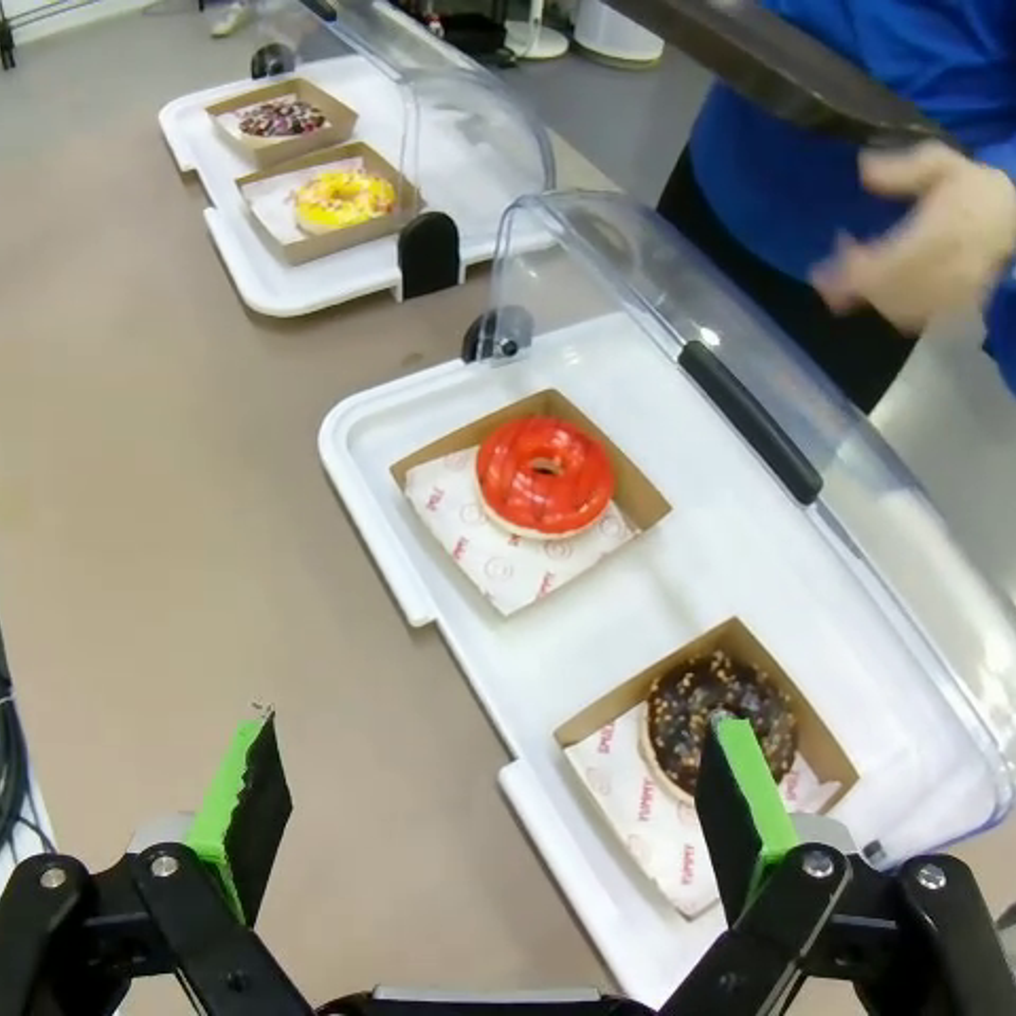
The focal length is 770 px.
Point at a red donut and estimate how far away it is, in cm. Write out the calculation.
Location: (547, 481)
Edges: (479, 477), (612, 477)
Apparent size = 612 - 479 = 133 px
True size ≈ 8.8 cm
Depth = focal length · true size / apparent size = 770 · 8.8 / 133 = 50.9 cm
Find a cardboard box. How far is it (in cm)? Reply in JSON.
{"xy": [265, 149], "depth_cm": 71.4}
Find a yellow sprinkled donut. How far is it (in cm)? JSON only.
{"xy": [339, 200], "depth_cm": 66.1}
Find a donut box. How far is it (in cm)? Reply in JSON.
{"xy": [655, 824], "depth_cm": 40.6}
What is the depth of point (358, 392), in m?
0.53
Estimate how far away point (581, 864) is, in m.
0.38
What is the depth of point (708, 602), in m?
0.49
